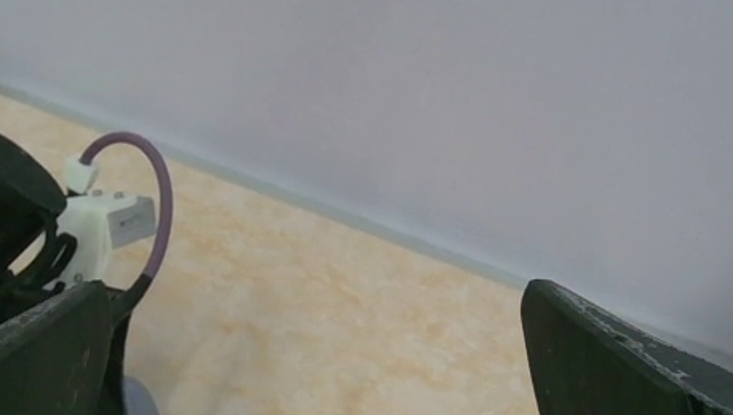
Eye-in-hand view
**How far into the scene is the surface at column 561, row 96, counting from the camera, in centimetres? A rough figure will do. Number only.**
57

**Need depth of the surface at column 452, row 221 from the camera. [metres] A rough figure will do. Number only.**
0.68

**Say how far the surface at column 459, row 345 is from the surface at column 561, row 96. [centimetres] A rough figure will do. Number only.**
23

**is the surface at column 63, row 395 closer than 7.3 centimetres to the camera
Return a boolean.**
False

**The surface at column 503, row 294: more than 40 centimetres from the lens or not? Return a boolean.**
True

